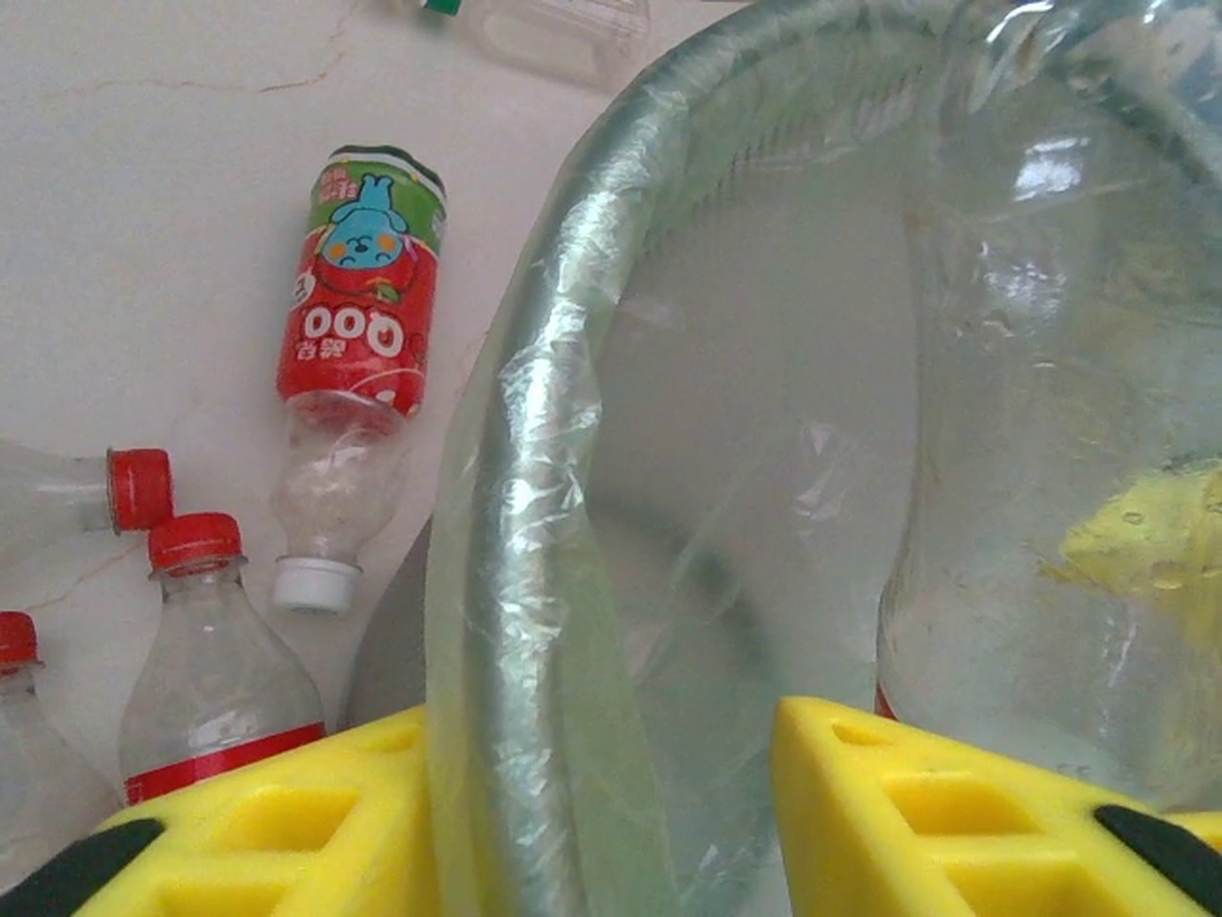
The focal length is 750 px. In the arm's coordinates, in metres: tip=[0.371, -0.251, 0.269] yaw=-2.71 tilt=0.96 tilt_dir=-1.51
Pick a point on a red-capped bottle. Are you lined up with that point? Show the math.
Red-capped bottle: pixel (222, 702)
Going straight down, the gripper lands at: (340, 779)
Gap right in the picture ≈ -0.048 m
Gap up in the picture ≈ 0.023 m
Picture right, in the arm's axes = (cos(yaw), sin(yaw)) = (cos(-2.71), sin(-2.71)) = (-0.908, -0.418)
Picture up, in the arm's axes = (-sin(yaw), cos(yaw)) = (0.418, -0.908)
Move = gap right × picture right + gap up × picture up = -0.048 × (-0.908, -0.418) + 0.023 × (0.418, -0.908) = (0.053, -0.001) m
Goal = tip + move = (0.371, -0.251) + (0.053, -0.001) = (0.424, -0.252) m
Length of the move = √(0.053² + (-0.001)²) = 0.053 m
Lined up (within 0.02 m)? 0.053 ≥ 0.02, so no
